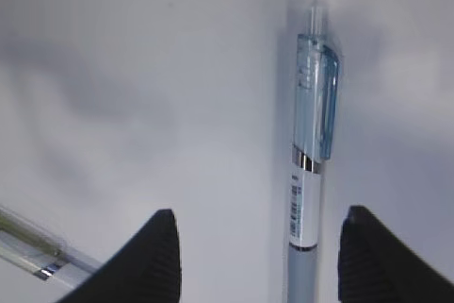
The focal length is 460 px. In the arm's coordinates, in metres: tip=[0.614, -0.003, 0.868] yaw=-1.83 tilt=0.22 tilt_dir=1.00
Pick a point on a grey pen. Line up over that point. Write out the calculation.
Grey pen: pixel (316, 79)
Going straight down, the gripper lands at: (288, 130)
Gap right in the image ≈ 0.010 m
Gap up in the image ≈ 0.020 m
Image right, in the arm's axes = (cos(yaw), sin(yaw)) = (cos(-1.83), sin(-1.83)) = (-0.256, -0.967)
Image up, in the arm's axes = (-sin(yaw), cos(yaw)) = (0.967, -0.256)
Move = gap right · image right + gap up · image up = 0.010 · (-0.256, -0.967) + 0.020 · (0.967, -0.256) = (0.017, -0.015) m
Target = tip + move = (0.614, -0.003) + (0.017, -0.015) = (0.631, -0.018) m
Length of the move = √(0.017² + (-0.015)²) = 0.023 m
Lined up already (within 0.02 m)? 0.023 ≥ 0.02, so no
